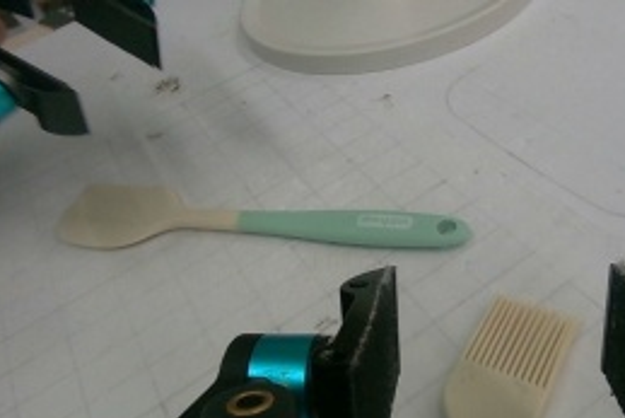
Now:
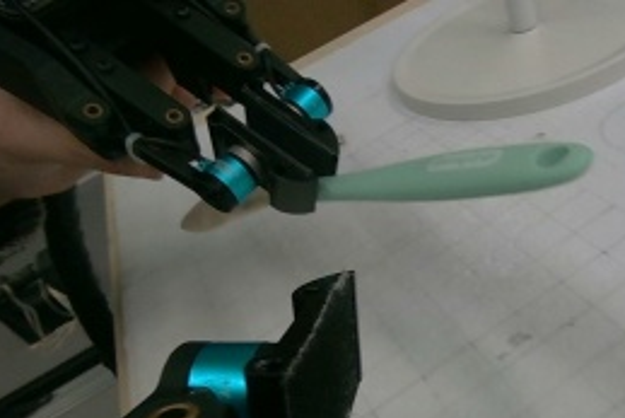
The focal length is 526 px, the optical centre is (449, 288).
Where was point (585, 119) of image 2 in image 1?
[434, 83]
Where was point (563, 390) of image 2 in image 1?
hidden
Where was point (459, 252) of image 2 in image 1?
[283, 223]
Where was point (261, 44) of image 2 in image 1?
moved
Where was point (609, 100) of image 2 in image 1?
[461, 63]
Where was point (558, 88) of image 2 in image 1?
[409, 46]
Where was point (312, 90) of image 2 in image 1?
moved
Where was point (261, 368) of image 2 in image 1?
on the gripper
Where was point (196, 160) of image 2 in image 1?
moved
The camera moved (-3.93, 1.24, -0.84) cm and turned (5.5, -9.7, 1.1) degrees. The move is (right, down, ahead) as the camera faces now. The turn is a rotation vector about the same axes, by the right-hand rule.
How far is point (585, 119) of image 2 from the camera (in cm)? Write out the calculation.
Same point in image 1: (434, 83)
Lens distortion: small
Corrected for the turn = (434, 83) rotated by (-5.5, 9.7, -1.1) degrees = (519, 137)
Shift in x = 519 - 585 = -66 px
Pixels from centre = 519 - 449 = 70 px
Depth = (focal length * move right - pixels from centre * move ahead) / shift = (526 * (-3.93) - 70 * (-0.84)) / (-66) = (-2067.18 - (-58.8)) / (-66) = -2008.38 / (-66) = 30.4 cm
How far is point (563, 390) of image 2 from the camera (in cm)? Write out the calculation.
Same point in image 1: hidden, so can't triangulate
Depth by eye: about 18.8 cm
